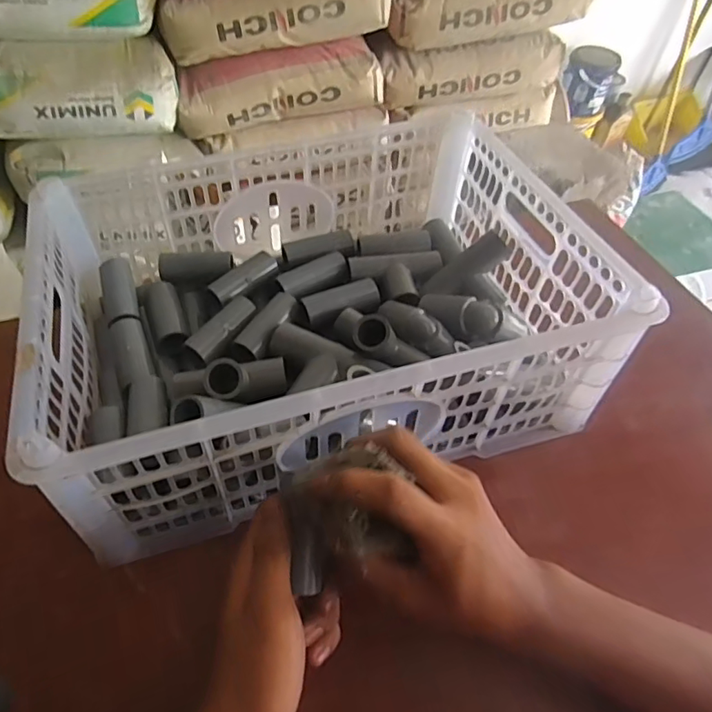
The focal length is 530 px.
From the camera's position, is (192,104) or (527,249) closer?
(527,249)

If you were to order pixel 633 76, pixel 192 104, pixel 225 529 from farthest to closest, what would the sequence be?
pixel 633 76 > pixel 192 104 > pixel 225 529

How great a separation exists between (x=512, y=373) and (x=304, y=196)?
26.4 cm

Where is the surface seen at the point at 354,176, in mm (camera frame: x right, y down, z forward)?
(-5, -223, 649)

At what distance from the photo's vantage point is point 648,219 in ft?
4.04

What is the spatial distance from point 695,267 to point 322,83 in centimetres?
84.4

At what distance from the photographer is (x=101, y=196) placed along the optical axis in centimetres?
77.9

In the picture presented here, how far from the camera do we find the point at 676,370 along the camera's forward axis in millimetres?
524

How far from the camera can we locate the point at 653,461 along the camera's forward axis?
46.3 centimetres

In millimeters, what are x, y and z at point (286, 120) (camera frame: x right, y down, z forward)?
(-143, -475, 1033)

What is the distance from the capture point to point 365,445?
297 mm

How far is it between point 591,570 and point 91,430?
1.246ft

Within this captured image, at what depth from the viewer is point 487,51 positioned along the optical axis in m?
1.10

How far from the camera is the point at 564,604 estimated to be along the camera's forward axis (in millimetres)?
328

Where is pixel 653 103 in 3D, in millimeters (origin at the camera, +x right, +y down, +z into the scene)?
(1083, -942, 2041)

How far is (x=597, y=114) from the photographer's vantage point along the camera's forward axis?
191.7cm

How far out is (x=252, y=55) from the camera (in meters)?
0.93

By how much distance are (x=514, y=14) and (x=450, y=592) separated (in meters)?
1.12

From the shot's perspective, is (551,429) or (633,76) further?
(633,76)

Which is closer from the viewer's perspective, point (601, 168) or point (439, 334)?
point (439, 334)

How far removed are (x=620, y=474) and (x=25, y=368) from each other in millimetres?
438

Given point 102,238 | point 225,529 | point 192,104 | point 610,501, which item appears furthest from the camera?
point 192,104

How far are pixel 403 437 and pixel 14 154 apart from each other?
96.9 cm
